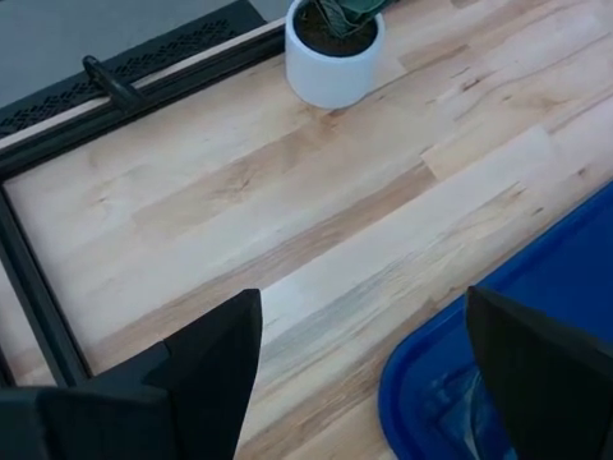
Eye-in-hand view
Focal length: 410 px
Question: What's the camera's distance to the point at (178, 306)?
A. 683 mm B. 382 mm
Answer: B

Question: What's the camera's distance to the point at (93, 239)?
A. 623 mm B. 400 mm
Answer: B

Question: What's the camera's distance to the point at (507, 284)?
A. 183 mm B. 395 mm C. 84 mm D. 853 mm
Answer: B

